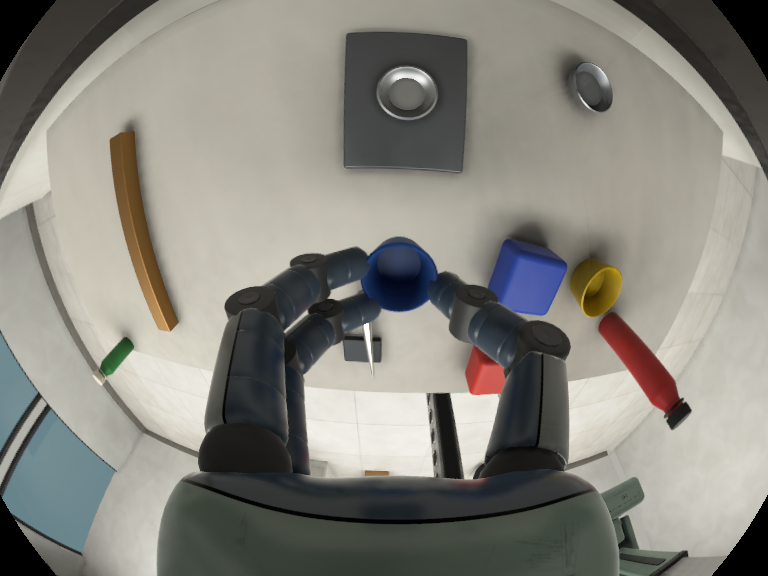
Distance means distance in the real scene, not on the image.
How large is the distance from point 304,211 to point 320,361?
0.15 meters

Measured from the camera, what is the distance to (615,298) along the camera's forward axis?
0.18 m

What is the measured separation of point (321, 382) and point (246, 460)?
0.848 feet

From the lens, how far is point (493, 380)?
0.22 m

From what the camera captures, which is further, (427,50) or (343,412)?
(343,412)

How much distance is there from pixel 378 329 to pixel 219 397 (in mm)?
194

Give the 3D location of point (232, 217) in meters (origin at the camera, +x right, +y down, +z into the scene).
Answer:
(-0.124, -0.058, 0.185)

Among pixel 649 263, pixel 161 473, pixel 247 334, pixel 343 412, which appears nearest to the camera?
pixel 247 334

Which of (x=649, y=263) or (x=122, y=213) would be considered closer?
(x=122, y=213)

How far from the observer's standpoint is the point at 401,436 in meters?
1.84

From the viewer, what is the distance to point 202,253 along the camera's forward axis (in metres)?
0.20

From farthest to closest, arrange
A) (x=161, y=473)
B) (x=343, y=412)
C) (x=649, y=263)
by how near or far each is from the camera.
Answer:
(x=161, y=473)
(x=343, y=412)
(x=649, y=263)

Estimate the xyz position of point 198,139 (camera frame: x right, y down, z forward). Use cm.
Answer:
(-14.9, -12.0, 15.1)

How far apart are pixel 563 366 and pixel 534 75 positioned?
0.19m

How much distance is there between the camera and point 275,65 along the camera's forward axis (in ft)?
0.42

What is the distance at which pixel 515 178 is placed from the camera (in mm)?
165

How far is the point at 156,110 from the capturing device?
0.13m

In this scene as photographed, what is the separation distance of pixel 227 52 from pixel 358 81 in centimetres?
11.4

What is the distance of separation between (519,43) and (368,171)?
0.508 feet

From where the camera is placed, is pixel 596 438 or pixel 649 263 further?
pixel 596 438

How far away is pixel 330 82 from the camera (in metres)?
0.14

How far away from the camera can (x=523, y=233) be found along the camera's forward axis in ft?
0.61

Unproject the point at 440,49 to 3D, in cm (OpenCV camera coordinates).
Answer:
(3.6, -15.3, 11.7)
